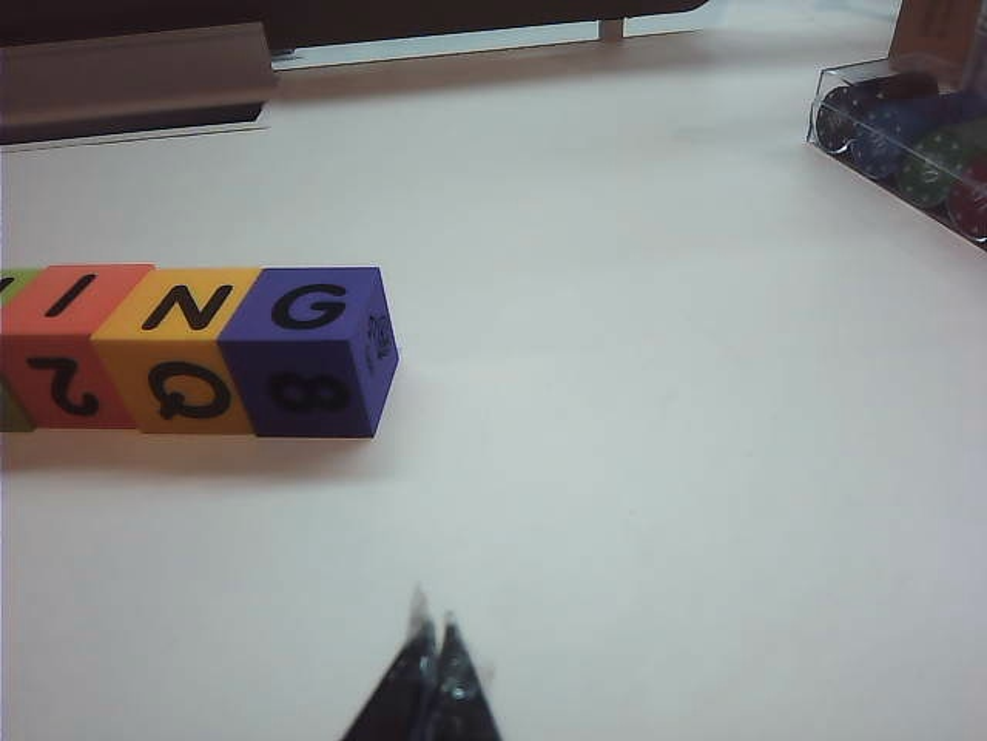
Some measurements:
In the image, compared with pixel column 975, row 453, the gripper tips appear lower.
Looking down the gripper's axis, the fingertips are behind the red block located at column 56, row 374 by 19 centimeters.
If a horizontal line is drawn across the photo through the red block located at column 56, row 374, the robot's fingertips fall below it.
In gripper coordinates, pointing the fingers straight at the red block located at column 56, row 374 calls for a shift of 19 centimeters to the left and 8 centimeters down.
